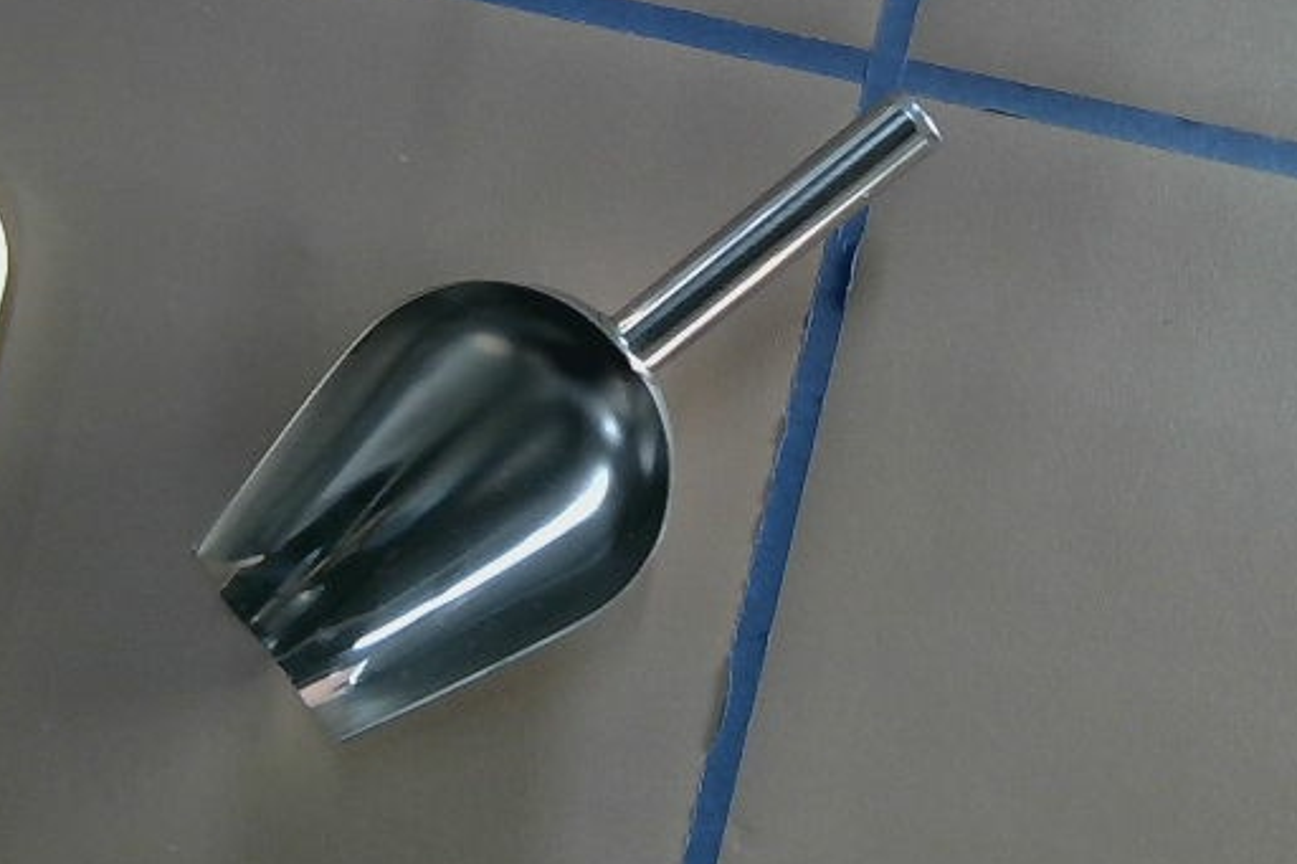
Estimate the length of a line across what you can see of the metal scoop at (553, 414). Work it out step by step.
Physical size: about 23.7 cm
Edges: (265, 642), (929, 118)
Size in the image = sqrt((929 - 265)^2 + (642 - 118)^2) = 846 px
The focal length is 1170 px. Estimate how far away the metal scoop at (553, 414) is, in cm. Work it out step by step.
Distance from the camera = focal length * physical size / size in the image = 1170 * 23.7 / 846 = 32.8 cm
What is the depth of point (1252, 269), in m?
0.340
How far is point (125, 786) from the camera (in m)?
0.355
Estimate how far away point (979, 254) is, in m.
0.344
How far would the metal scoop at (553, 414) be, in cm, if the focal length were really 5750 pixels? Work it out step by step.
Distance from the camera = focal length * physical size / size in the image = 5750 * 23.7 / 846 = 161.1 cm
